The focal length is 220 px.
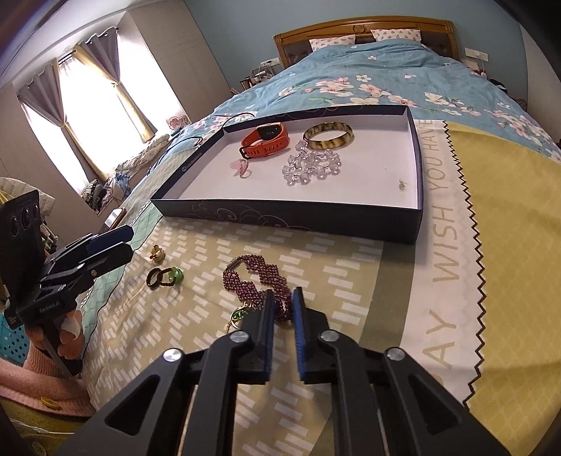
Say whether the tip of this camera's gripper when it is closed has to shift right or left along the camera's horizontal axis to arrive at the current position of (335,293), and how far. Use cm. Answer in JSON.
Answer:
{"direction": "right", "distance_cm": 3.1}

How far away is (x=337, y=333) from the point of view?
3.08 inches

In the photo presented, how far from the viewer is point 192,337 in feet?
0.45

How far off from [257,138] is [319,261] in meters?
0.23

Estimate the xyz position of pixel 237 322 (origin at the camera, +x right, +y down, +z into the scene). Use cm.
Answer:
(-2.9, 5.2, 13.2)

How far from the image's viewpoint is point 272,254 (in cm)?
16.0

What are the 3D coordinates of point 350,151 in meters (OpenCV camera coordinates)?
(0.073, -0.097, 0.207)

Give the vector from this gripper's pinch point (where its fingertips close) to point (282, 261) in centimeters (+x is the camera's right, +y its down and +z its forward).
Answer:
(-0.1, -2.3, 2.4)

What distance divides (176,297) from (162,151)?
7.518 feet

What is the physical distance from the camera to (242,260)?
0.547 feet

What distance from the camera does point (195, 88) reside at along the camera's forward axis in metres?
1.92

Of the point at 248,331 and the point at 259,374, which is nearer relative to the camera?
the point at 259,374

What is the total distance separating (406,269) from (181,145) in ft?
3.10

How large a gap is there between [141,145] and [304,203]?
267.3cm

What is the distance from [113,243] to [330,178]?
23.3 centimetres

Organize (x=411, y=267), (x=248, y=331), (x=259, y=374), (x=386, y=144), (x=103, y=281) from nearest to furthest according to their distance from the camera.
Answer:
(x=259, y=374), (x=248, y=331), (x=411, y=267), (x=386, y=144), (x=103, y=281)

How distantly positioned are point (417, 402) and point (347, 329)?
6.8cm

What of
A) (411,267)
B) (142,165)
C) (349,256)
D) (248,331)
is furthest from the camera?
(142,165)

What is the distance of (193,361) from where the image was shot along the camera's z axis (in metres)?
0.07

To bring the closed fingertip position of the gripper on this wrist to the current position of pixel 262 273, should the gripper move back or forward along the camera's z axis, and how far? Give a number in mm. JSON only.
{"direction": "forward", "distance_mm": 21}

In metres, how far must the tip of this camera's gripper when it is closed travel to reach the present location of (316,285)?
0.02

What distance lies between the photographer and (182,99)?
1853 mm

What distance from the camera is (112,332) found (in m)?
0.17

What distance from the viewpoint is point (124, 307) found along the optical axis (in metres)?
0.18

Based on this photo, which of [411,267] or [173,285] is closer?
[411,267]

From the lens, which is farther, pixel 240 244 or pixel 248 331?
pixel 240 244

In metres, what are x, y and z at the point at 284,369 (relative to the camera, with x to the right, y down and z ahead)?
(0.002, 0.071, 0.106)
